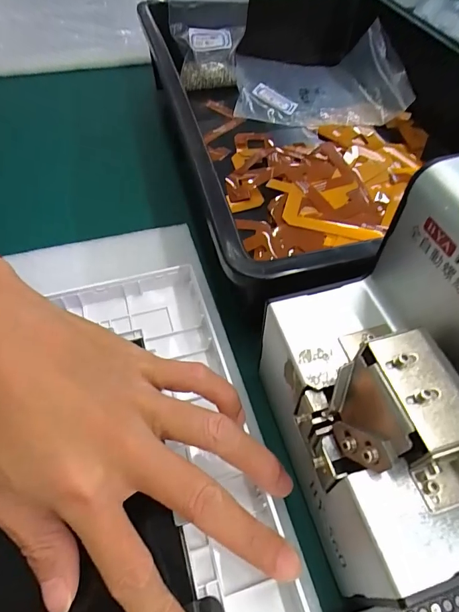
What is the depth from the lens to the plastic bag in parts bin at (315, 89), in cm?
44.2
